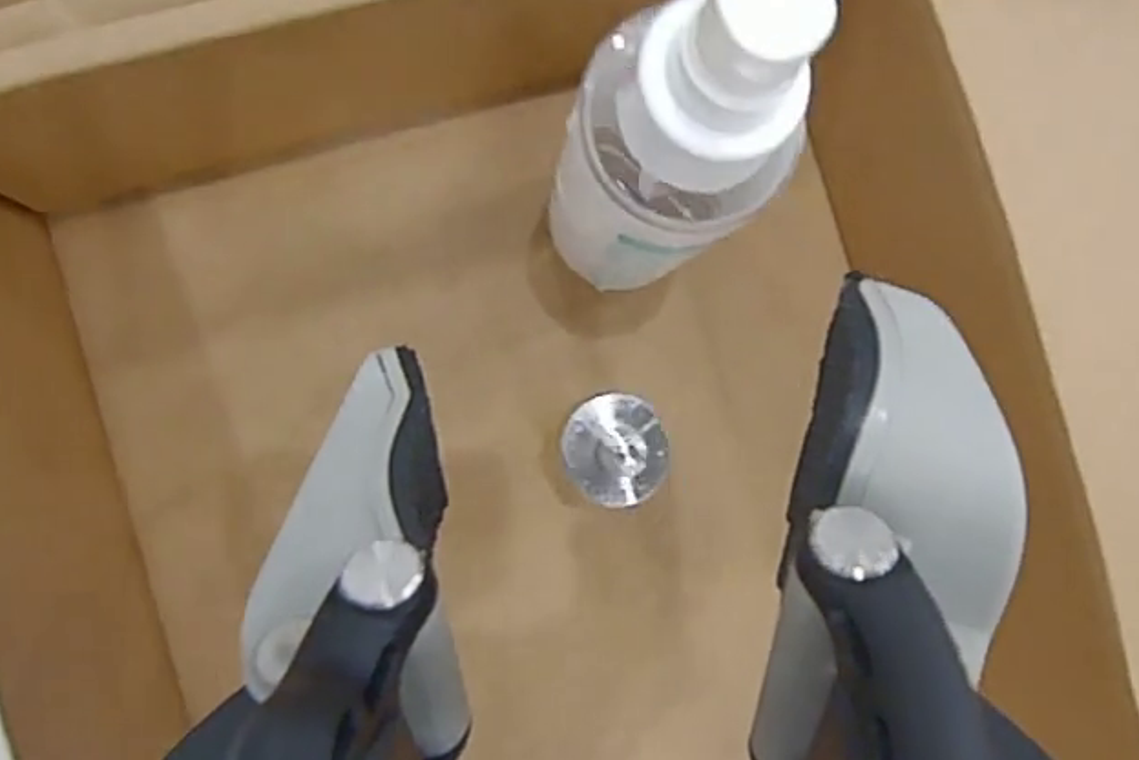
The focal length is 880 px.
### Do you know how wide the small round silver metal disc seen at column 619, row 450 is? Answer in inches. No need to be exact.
1 in

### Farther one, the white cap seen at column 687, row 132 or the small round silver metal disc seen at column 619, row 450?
the small round silver metal disc

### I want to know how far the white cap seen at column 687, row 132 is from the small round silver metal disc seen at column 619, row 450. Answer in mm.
115 mm

